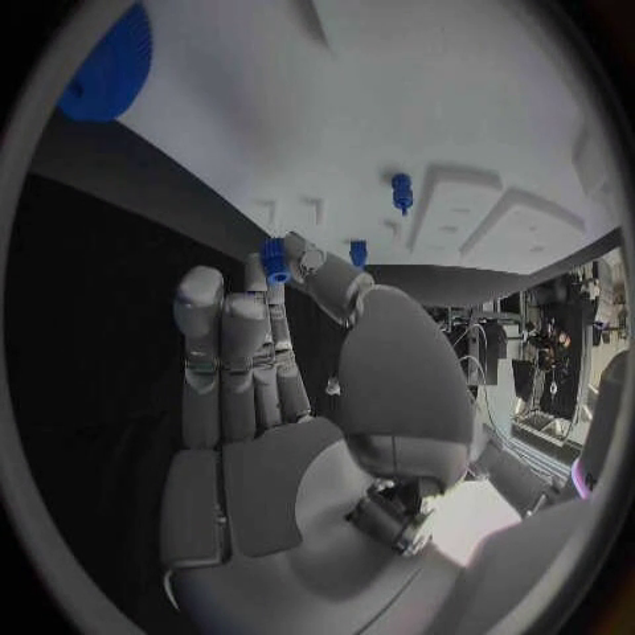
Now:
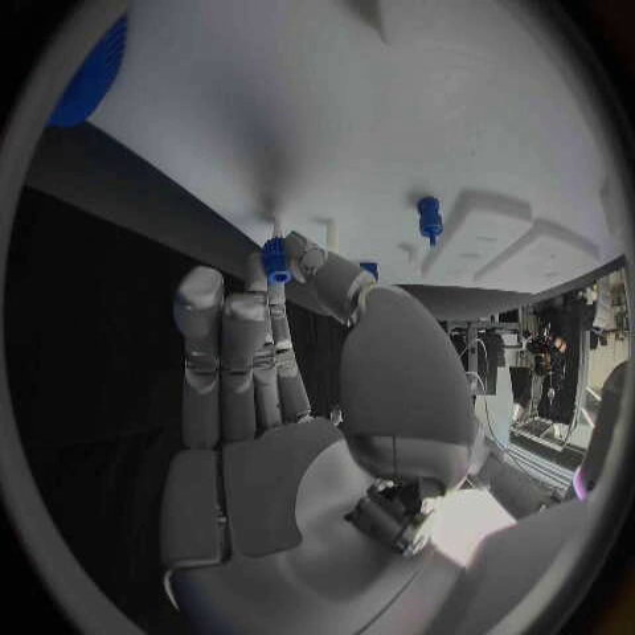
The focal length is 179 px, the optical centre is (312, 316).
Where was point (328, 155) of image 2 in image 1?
[311, 144]
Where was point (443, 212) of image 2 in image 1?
[414, 186]
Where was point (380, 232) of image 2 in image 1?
[363, 209]
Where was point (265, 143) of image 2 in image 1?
[260, 137]
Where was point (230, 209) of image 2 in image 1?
[232, 194]
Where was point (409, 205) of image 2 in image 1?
[385, 182]
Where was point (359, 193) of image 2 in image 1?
[339, 175]
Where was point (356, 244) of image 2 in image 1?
[344, 222]
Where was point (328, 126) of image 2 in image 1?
[308, 122]
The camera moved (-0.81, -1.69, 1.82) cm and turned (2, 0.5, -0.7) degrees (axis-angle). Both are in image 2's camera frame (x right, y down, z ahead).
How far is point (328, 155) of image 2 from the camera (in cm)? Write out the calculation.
Same point in image 1: (311, 144)
Lens distortion: too large to triangulate
Estimated depth ≈ 7.0 cm
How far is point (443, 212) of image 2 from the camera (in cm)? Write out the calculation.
Same point in image 1: (414, 186)
Lens distortion: too large to triangulate
Estimated depth ≈ 8.8 cm
